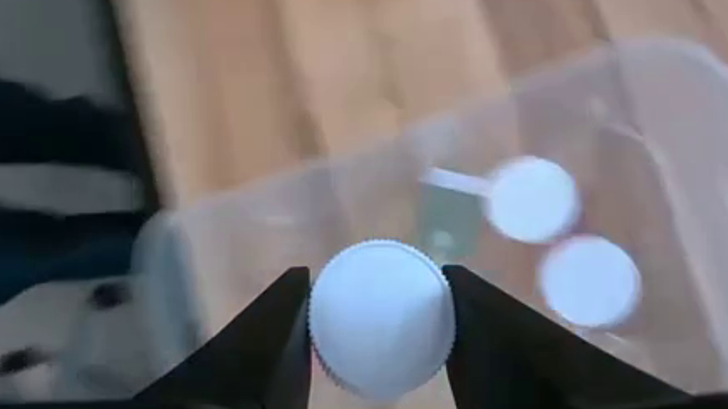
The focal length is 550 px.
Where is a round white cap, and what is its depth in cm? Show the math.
Location: (381, 307)
Edge pixels: (381, 240), (381, 401)
Span in pixels = 401 - 240 = 161 px
Actual span ≈ 2.7 cm
Distance = focal length × actual span / span in pixels = 550 × 2.7 / 161 = 9.2 cm
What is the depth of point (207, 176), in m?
0.29
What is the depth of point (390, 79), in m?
0.25
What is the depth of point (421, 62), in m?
0.25
